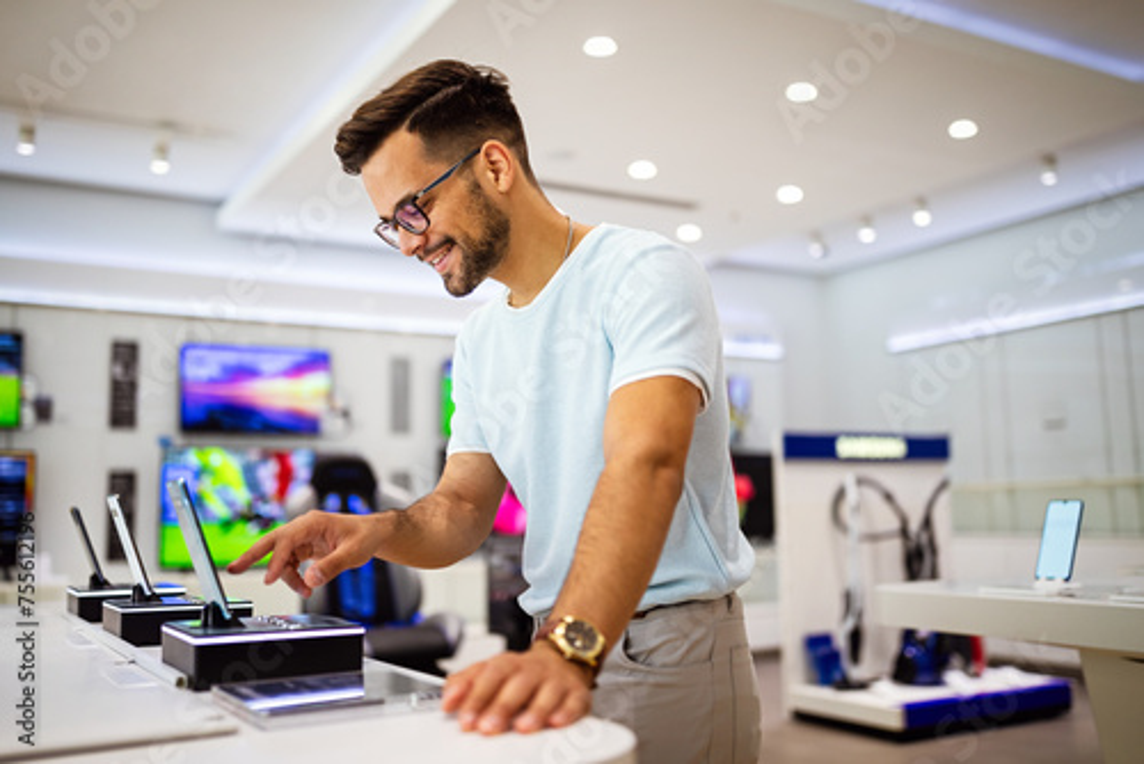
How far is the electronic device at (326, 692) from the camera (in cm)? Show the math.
Opposite edges: (223, 708), (437, 680)
Physical size ≈ 22.8 cm
Size in pixels = √((437 − 223)² + (708 − 680)²) = 216 px
Focal length ≈ 990 px
Distance from the camera = focal length × physical size / size in pixels = 990 × 22.8 / 216 = 104.5 cm
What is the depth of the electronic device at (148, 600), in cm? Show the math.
Opposite edges: (107, 499), (252, 614)
Physical size ≈ 29.7 cm
Size in pixels = √((252 − 107)² + (614 − 499)²) = 185 px
Distance from the camera = focal length × physical size / size in pixels = 990 × 29.7 / 185 = 158.9 cm
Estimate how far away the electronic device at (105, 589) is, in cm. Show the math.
Opposite edges: (70, 508), (183, 595)
Physical size ≈ 29.0 cm
Size in pixels = √((183 − 70)² + (595 − 508)²) = 143 px
Distance from the camera = focal length × physical size / size in pixels = 990 × 29.0 / 143 = 200.8 cm
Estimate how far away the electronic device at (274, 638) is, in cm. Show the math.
Opposite edges: (167, 489), (363, 652)
Physical size ≈ 31.0 cm
Size in pixels = √((363 − 167)² + (652 − 489)²) = 255 px
Distance from the camera = focal length × physical size / size in pixels = 990 × 31.0 / 255 = 120.4 cm
